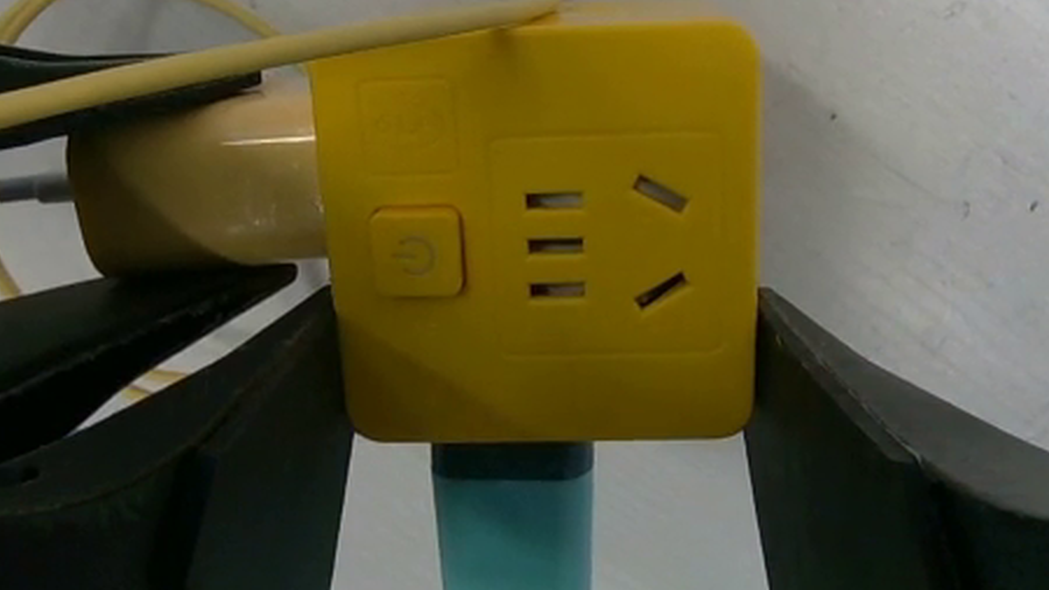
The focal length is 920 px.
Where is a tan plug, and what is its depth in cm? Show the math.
Pixel: (180, 187)
Endpoints: (186, 113), (204, 259)
Size in pixels = √((204 - 186)² + (259 - 113)²) = 147 px
Physical size ≈ 2.2 cm
Distance = focal length × physical size / size in pixels = 920 × 2.2 / 147 = 13.8 cm
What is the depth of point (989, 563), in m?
0.06
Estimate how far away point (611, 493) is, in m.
0.24
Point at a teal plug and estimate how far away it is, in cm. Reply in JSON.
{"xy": [521, 542], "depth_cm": 14.9}
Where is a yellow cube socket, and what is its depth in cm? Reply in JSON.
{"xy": [541, 232], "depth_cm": 12.2}
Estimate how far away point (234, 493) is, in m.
0.09
